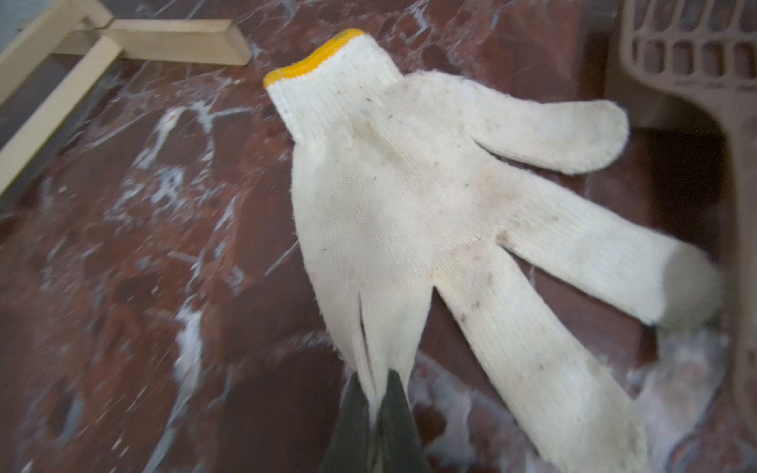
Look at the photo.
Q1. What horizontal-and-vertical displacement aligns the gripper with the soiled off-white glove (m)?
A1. 0.015 right and 0.043 up

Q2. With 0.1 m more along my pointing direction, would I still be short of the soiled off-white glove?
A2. No

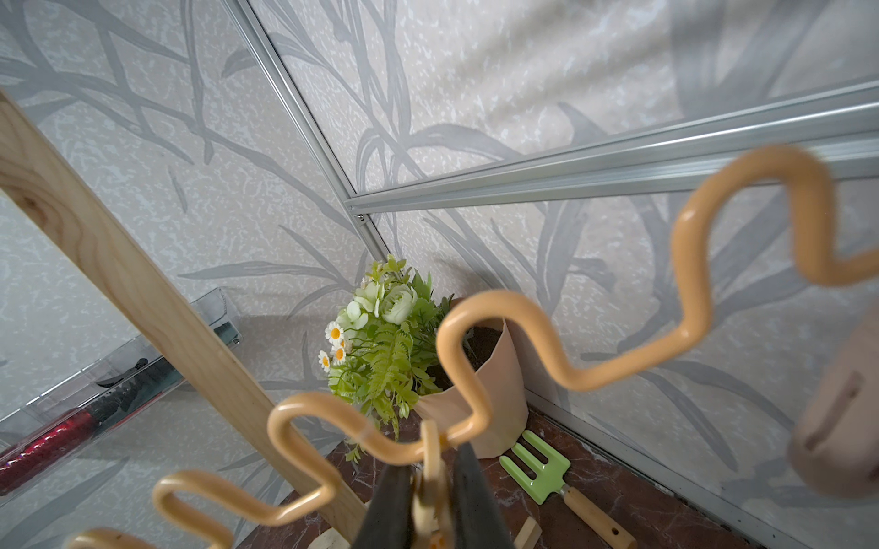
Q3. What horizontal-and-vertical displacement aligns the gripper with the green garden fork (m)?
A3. 0.161 right and 0.341 down

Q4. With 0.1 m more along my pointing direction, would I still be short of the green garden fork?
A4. Yes

